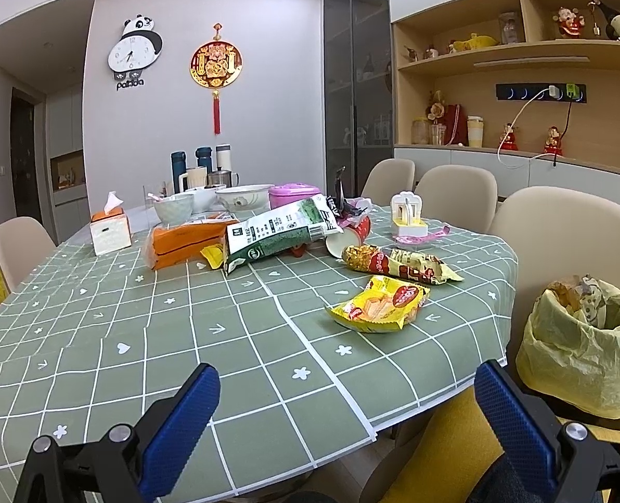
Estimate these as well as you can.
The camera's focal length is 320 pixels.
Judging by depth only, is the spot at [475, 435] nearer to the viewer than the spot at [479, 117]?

yes

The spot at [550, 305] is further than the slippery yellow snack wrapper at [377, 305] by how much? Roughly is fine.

about 4 in

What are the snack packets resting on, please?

They are on a table covered with a green cloth patterned with white lines.

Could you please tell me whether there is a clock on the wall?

Yes, there is.

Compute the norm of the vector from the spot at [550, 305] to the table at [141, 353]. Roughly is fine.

about 21 in

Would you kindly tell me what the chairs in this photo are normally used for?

Sitting on.

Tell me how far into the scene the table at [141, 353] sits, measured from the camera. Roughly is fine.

about 10 in

